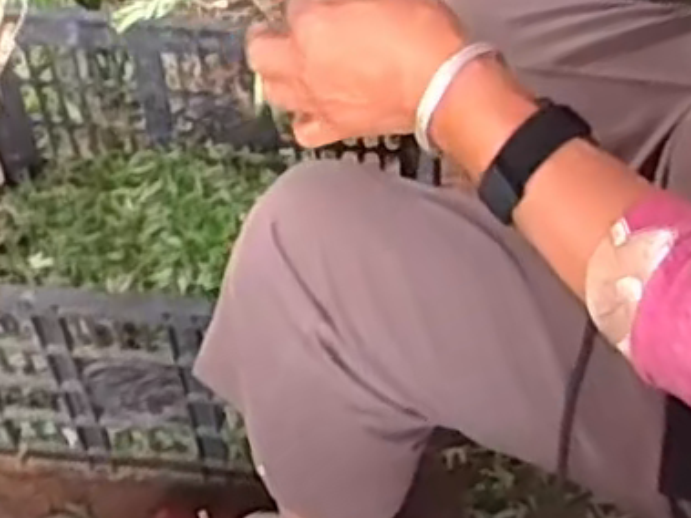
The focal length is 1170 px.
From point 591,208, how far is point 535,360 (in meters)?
0.132

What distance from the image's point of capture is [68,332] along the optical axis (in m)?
0.983

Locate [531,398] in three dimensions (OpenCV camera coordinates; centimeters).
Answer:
(10.6, 7.9, 66.5)

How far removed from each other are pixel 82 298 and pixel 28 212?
1.088 ft

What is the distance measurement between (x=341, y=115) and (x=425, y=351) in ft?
0.500

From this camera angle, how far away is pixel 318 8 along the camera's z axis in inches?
23.78

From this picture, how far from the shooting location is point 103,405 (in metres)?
1.079

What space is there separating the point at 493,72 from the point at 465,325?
0.501 ft

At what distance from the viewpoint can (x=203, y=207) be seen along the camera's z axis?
1.195 m

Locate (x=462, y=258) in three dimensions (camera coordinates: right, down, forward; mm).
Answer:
(66, -1, 662)

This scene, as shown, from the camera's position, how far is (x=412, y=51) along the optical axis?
0.586m

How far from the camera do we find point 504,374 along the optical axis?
66.7 cm

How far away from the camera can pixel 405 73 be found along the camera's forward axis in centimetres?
58.9

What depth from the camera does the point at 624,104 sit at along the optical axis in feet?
2.728

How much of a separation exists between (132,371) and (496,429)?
433mm

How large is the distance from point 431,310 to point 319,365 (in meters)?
0.082

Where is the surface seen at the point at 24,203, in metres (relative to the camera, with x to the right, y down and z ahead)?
(-0.335, -0.059, 1.244)

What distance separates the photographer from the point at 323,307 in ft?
2.264
